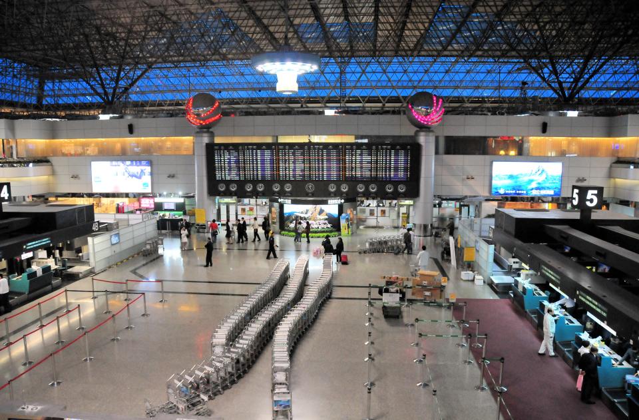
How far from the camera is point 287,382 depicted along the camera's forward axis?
7.91m

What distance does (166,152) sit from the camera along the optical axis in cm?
2830

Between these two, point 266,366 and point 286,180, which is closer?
point 266,366

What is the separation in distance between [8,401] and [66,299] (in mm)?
8942

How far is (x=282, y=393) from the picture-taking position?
24.1 feet

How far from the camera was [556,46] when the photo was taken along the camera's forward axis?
80.6ft

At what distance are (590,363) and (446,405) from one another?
2.72 m

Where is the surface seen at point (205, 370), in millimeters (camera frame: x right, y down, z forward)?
(-2149, 3020, 8320)

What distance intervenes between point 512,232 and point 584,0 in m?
15.4

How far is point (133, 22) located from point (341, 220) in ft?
49.6

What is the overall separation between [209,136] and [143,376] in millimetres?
17131

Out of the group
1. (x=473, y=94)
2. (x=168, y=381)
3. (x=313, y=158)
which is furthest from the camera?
(x=473, y=94)

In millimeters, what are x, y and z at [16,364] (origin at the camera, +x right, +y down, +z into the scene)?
(-6682, 3404, 9742)

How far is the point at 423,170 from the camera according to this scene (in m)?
22.5

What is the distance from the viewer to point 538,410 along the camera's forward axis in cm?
794

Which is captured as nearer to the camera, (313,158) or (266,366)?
(266,366)

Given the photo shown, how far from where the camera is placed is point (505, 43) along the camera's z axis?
2444 cm

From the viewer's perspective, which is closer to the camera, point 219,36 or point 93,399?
point 93,399

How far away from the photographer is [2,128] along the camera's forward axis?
26703 millimetres

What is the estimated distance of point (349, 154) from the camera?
22703mm

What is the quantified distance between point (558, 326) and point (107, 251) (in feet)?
52.5

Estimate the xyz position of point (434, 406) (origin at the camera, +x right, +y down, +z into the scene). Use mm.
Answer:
(1890, 3233, 7277)

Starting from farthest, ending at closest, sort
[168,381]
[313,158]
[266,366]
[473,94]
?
[473,94] > [313,158] > [266,366] > [168,381]
